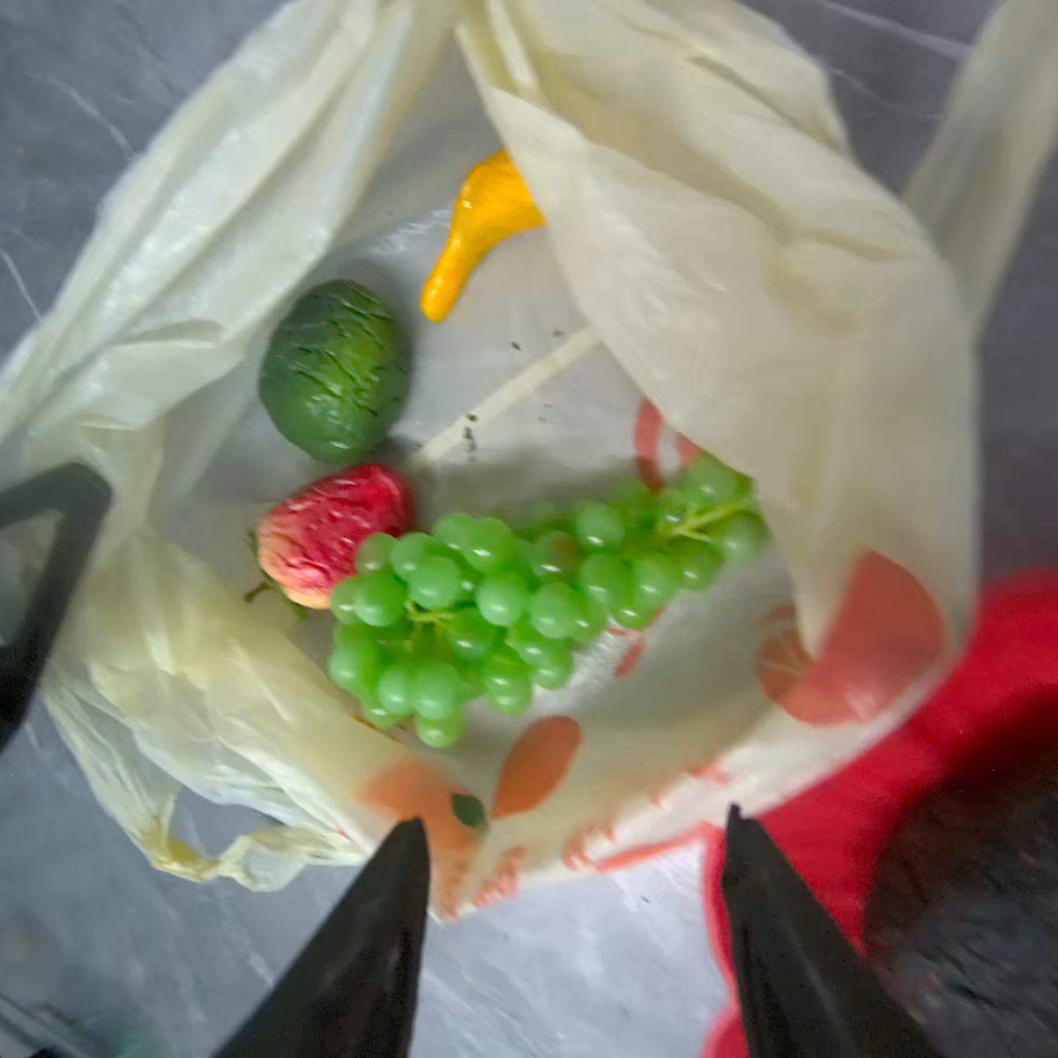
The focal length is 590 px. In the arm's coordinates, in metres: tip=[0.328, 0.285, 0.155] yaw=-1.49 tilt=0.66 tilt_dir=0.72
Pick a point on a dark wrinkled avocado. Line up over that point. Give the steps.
Dark wrinkled avocado: pixel (335, 368)
Spot straight below the gripper: (721, 674)
Error right in the image ≈ -0.141 m
Error up in the image ≈ 0.113 m
Image right, in the arm's axes = (cos(yaw), sin(yaw)) = (cos(-1.49), sin(-1.49)) = (0.081, -0.997)
Image up, in the arm's axes = (-sin(yaw), cos(yaw)) = (0.997, 0.081)
Move = error right × image right + error up × image up = -0.141 × (0.081, -0.997) + 0.113 × (0.997, 0.081) = (0.101, 0.150) m
Target = tip + move = (0.328, 0.285) + (0.101, 0.150) = (0.429, 0.435) m
Distance to move = √(0.101² + 0.150²) = 0.181 m
Lined up before moving (within 0.02 m)? 0.181 ≥ 0.02, so no
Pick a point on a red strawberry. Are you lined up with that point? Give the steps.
Red strawberry: pixel (312, 534)
Spot straight below the gripper: (721, 674)
Error right in the image ≈ -0.160 m
Error up in the image ≈ 0.050 m
Image right, in the arm's axes = (cos(yaw), sin(yaw)) = (cos(-1.49), sin(-1.49)) = (0.081, -0.997)
Image up, in the arm's axes = (-sin(yaw), cos(yaw)) = (0.997, 0.081)
Move = error right × image right + error up × image up = -0.160 × (0.081, -0.997) + 0.050 × (0.997, 0.081) = (0.037, 0.164) m
Target = tip + move = (0.328, 0.285) + (0.037, 0.164) = (0.365, 0.449) m
Distance to move = √(0.037² + 0.164²) = 0.168 m
Lined up (within 0.02 m)? 0.168 ≥ 0.02, so no
